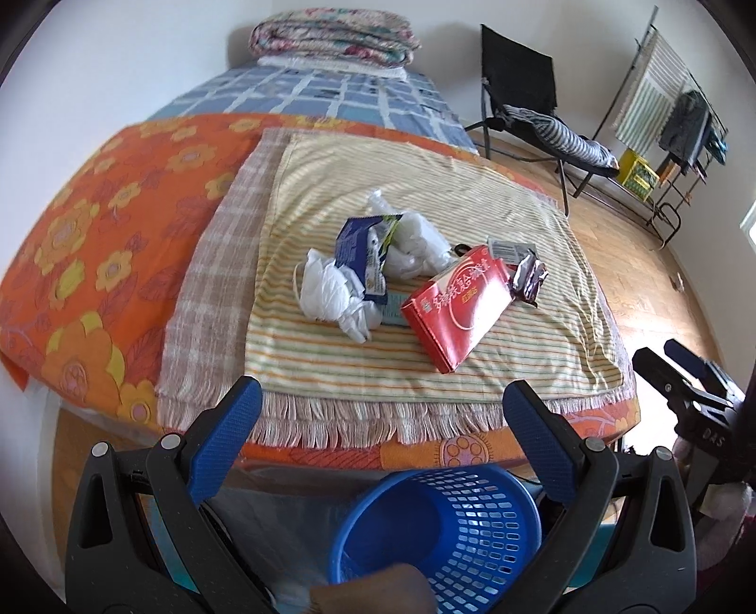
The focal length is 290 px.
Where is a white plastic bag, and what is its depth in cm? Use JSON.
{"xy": [331, 293], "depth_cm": 24.5}
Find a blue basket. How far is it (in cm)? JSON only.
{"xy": [468, 527], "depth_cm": 35.6}
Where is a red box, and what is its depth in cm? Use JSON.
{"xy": [450, 314], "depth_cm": 26.8}
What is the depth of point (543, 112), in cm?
121.8
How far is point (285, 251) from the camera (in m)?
0.304
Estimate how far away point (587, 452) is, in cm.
5.9
